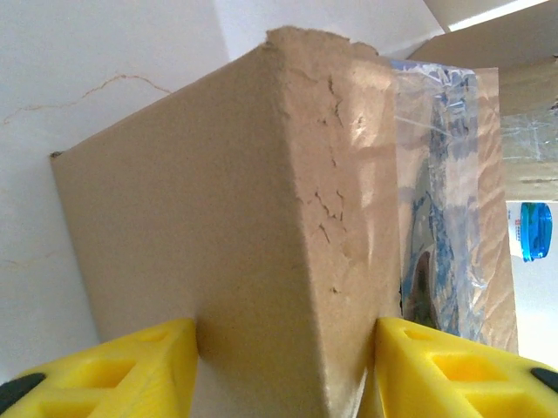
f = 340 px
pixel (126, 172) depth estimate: 11 centimetres.
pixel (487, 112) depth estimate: 12 centimetres.
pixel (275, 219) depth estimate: 6 centimetres.
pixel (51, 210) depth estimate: 17 centimetres.
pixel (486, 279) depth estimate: 13 centimetres.
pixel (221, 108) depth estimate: 7 centimetres.
